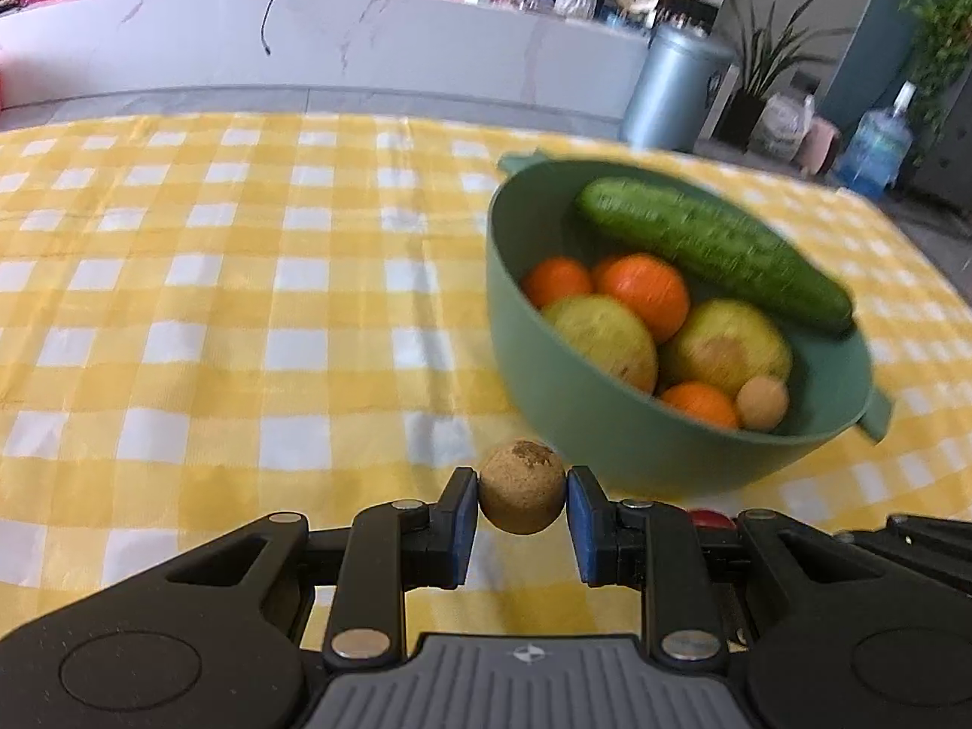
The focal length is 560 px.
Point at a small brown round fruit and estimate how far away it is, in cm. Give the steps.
Position in the image: (522, 485)
Endpoints: (522, 438), (522, 535)
Apparent size = 535 - 438 = 97 px
Physical size ≈ 2.6 cm
Distance from the camera = focal length × physical size / apparent size = 560 × 2.6 / 97 = 15.0 cm
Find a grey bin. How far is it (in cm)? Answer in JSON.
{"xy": [673, 86], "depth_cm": 148.3}
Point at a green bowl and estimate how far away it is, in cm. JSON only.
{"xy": [601, 440], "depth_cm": 20.6}
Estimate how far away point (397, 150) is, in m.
0.41
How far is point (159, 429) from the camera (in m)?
0.20
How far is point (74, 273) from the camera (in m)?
0.24
